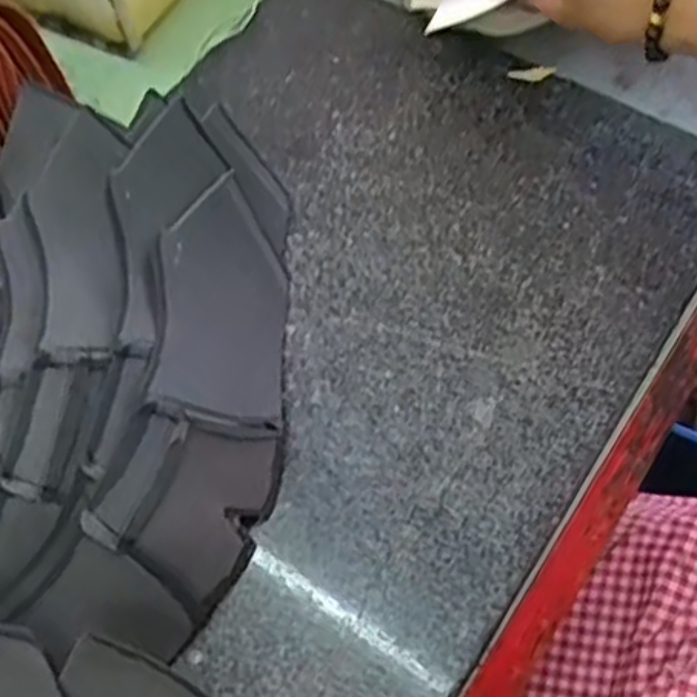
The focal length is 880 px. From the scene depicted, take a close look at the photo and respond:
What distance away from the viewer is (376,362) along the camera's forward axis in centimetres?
45.4

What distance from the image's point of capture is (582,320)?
1.487ft

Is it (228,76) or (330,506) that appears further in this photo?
(228,76)

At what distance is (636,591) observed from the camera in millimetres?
510

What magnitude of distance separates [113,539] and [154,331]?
0.319ft

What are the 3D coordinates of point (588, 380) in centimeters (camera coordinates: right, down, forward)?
(12.2, 1.7, 43.6)

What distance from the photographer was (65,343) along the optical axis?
1.344 feet

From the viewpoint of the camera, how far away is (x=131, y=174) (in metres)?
0.440

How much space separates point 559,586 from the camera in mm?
437

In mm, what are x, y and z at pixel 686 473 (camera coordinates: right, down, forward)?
(285, 105, 716)

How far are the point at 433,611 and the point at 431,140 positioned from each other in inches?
10.82

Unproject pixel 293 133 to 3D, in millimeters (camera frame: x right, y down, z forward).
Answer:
(-32, -128, 537)

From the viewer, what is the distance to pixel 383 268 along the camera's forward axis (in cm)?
48.1

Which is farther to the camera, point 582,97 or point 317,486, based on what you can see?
point 582,97

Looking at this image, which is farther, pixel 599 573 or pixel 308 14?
pixel 308 14

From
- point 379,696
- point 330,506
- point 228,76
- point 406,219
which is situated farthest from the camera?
point 228,76

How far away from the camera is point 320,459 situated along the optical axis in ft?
1.421

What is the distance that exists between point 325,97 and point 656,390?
263 mm

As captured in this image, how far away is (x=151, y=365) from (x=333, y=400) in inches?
3.63

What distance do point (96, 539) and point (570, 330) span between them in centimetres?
24.9

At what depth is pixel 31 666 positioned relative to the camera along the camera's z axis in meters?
0.361

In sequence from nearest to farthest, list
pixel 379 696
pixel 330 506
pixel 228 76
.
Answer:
pixel 379 696 → pixel 330 506 → pixel 228 76

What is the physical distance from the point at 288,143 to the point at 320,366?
0.151m
